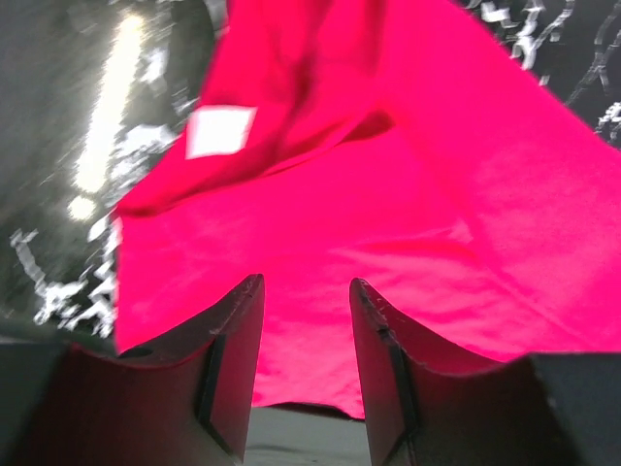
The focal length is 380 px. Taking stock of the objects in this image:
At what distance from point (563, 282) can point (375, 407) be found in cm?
31.8

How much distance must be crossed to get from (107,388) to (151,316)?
24.4cm

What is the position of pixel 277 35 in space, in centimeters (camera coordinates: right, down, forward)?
(-1.8, -10.8, 20.2)

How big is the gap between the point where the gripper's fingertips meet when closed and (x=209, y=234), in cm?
11.5

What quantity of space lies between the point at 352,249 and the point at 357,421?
7.80 inches

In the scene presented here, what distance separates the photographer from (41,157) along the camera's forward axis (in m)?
0.210

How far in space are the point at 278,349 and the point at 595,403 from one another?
0.293 m

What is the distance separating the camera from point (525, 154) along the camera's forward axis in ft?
0.886

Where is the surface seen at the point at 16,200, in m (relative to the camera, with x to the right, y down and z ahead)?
(-0.172, -0.021, 0.217)

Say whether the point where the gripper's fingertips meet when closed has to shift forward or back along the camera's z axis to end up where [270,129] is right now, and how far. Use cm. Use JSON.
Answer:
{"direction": "forward", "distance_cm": 7.3}

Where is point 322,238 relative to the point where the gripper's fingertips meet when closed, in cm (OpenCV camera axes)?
(0.9, -1.8, 11.3)

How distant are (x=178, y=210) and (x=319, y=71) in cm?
11.6

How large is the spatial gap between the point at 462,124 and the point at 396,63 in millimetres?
63

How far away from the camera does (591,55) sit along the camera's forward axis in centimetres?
25.0

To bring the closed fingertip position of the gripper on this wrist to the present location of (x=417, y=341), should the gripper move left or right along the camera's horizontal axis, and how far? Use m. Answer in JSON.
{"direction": "right", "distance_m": 0.025}

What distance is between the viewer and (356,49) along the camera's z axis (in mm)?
214

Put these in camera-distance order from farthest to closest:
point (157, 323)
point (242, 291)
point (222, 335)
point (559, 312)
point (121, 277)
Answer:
point (559, 312)
point (157, 323)
point (121, 277)
point (242, 291)
point (222, 335)

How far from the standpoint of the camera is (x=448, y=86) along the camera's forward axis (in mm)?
235

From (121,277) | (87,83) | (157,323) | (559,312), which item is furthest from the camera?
(559,312)

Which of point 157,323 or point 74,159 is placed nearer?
point 74,159

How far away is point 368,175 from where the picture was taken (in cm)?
24.5

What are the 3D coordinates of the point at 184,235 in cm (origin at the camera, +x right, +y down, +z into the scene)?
(-8.0, -0.1, 23.9)

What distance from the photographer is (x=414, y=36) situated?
216 mm

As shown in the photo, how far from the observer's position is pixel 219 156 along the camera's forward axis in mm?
223

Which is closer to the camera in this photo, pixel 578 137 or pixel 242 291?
pixel 242 291

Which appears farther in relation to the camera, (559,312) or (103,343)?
(559,312)

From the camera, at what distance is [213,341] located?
82 millimetres
